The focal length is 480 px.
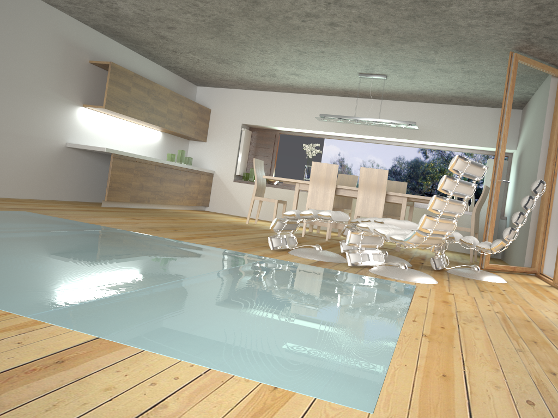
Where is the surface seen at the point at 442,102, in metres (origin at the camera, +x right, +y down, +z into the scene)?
(2.73, -1.55, 8.09)

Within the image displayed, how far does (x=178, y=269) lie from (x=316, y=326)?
110cm

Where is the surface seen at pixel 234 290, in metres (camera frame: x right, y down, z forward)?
(-0.22, 0.48, 2.39)

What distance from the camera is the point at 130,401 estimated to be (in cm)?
107

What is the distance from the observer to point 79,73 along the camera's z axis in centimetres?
667

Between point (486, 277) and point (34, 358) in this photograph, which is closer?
point (34, 358)

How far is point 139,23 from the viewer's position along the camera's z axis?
6239 millimetres

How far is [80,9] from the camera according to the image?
19.8ft

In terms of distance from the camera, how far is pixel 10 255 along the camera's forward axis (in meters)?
2.46

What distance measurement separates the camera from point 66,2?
587 centimetres

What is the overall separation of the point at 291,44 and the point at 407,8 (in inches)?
75.8

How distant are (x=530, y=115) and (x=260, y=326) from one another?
4.86 metres

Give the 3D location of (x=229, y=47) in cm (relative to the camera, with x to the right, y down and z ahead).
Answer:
(-70, -205, 675)

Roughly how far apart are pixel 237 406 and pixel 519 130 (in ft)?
17.1

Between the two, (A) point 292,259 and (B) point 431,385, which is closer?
(B) point 431,385

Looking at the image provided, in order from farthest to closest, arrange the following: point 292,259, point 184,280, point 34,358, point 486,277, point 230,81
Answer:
1. point 230,81
2. point 486,277
3. point 292,259
4. point 184,280
5. point 34,358

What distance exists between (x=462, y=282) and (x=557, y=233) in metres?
2.36

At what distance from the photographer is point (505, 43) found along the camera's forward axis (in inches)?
202

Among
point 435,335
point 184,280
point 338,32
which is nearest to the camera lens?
point 435,335

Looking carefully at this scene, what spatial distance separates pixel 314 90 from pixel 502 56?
3647mm

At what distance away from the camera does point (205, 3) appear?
5.23m

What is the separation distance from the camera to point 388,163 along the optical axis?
350 inches

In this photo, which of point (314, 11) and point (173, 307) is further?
point (314, 11)
